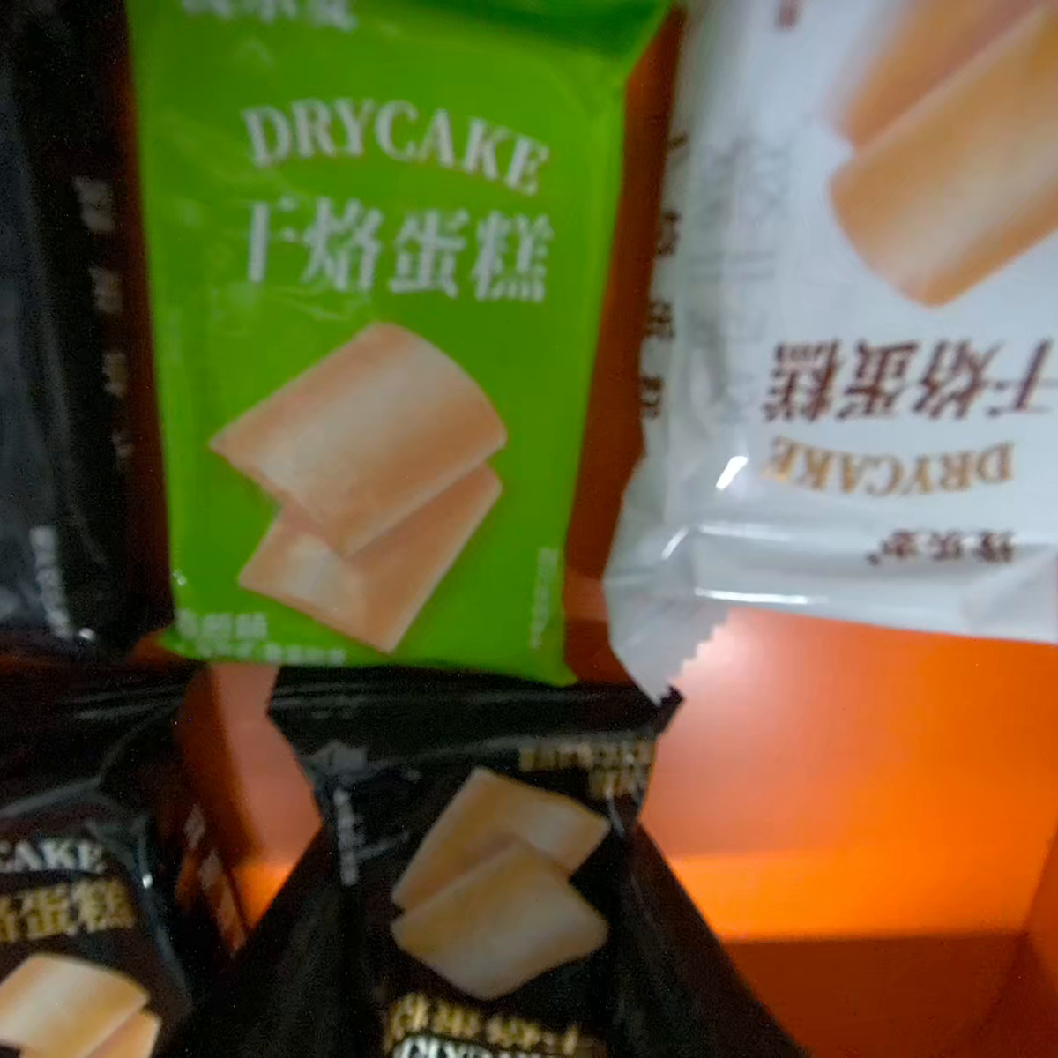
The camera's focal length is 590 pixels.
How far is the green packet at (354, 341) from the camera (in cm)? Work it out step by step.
Real size ≈ 4.2 cm
Opposite edges: (154, 341), (596, 341)
Size in the image = 596 − 154 = 442 px
Distance from the camera = focal length × real size ÷ size in the image = 590 × 4.2 ÷ 442 = 5.6 cm
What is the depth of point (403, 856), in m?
0.069
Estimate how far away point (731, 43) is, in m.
0.049
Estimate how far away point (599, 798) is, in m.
0.071
